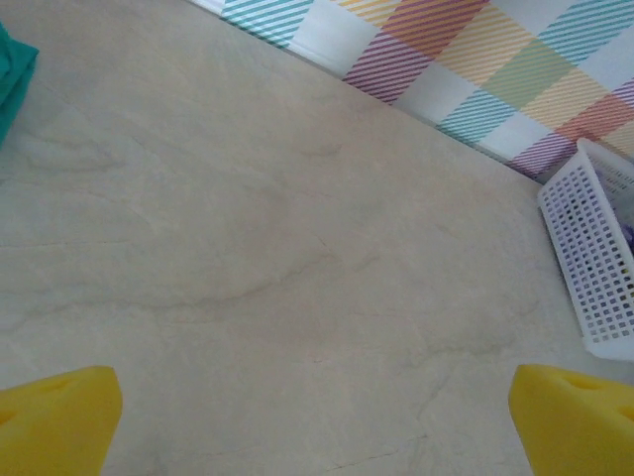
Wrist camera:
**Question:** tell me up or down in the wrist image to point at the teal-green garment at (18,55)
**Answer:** Up.

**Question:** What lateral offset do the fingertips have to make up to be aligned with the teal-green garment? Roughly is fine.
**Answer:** Left 22 centimetres.

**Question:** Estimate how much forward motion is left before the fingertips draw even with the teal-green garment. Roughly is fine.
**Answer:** About 26 centimetres.

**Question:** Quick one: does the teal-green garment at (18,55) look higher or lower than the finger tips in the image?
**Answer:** Higher.

